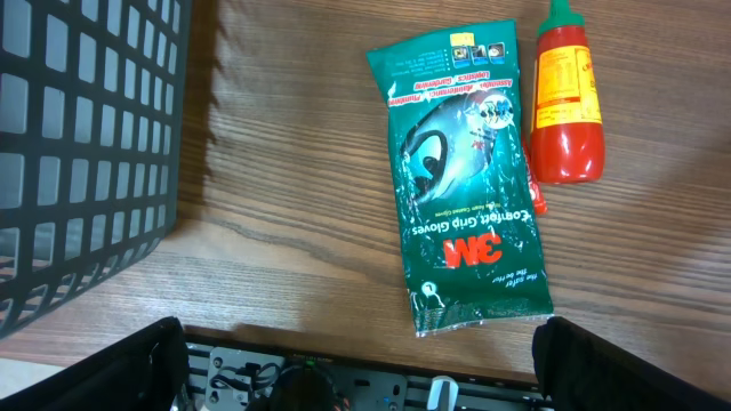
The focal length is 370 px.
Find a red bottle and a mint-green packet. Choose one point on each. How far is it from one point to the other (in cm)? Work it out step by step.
Red bottle: at (567, 133), depth ~ 32.3 cm
Mint-green packet: at (446, 73), depth ~ 34.0 cm
Difference in the image plane ~ 11.8 cm
Depth difference = 34.0 - 32.3 = 1.7 cm
Straight-line distance = sqrt(difference in the image plane**2 + depth difference**2) = sqrt(11.8**2 + 1.7**2) = 11.9 cm
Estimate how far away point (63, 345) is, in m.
0.397
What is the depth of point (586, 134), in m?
0.321
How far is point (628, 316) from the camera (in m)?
0.387
